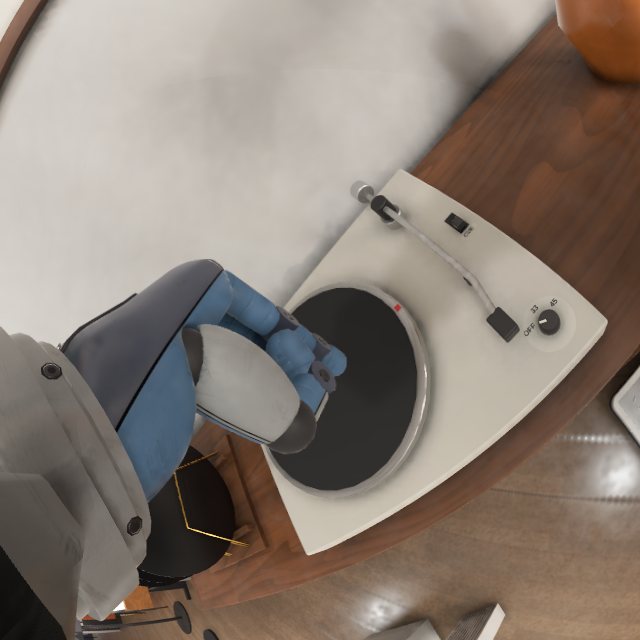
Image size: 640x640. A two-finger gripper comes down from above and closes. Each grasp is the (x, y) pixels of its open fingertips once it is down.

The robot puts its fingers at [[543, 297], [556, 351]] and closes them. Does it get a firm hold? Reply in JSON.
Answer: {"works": true}

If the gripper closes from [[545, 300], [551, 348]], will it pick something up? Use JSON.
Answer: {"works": true}

